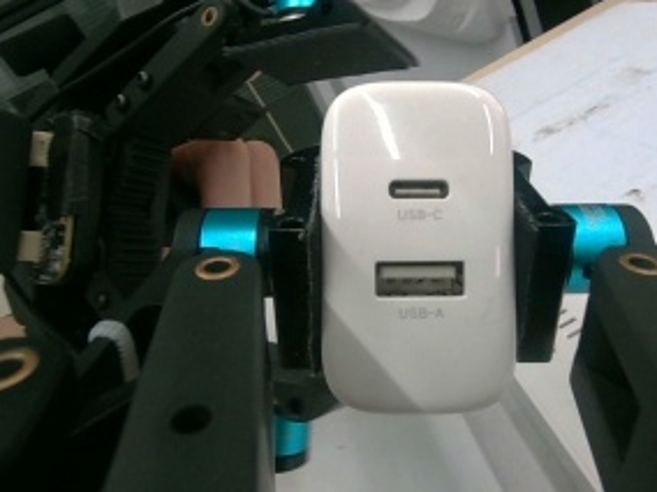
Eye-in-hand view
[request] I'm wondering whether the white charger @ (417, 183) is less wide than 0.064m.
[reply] Yes.
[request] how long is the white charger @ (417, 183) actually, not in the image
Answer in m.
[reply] About 0.062m.
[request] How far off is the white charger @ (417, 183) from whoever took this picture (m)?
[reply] About 0.094m.
